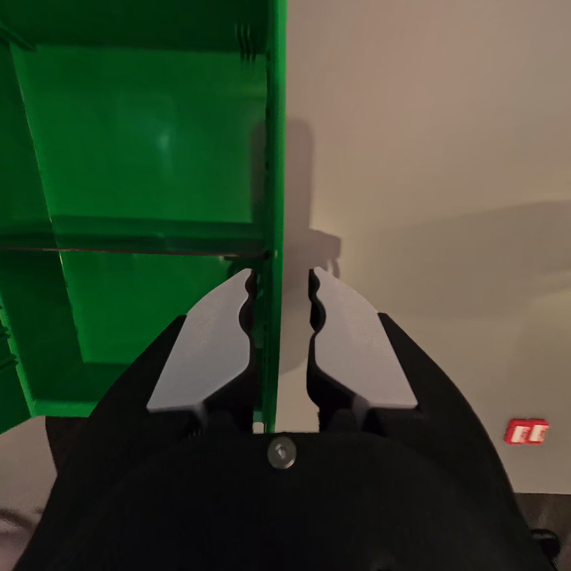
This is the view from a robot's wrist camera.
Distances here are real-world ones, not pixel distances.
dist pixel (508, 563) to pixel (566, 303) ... 339mm.
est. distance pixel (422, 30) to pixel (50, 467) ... 560mm.
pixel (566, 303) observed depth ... 252mm.
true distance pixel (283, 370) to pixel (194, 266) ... 137mm.
